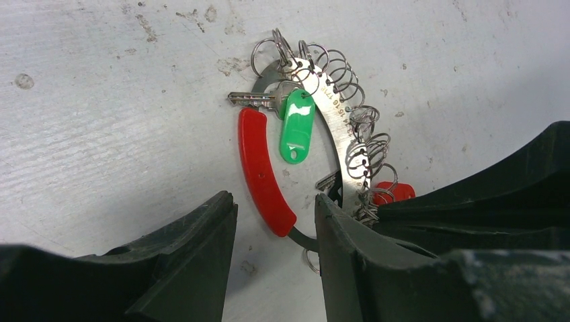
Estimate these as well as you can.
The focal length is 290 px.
Quick one: depth of the point at (x=130, y=87)?
a: 7.3 cm
b: 3.5 cm
c: 14.9 cm
Answer: c
Measure how far the point at (x=178, y=109) and the point at (x=130, y=87) are from each other.
a: 6.0 cm
b: 3.9 cm
c: 2.6 cm
d: 9.3 cm
Answer: c
Estimate how far from the lens the point at (x=235, y=33) is.
a: 32.0 cm
b: 18.0 cm
Answer: b
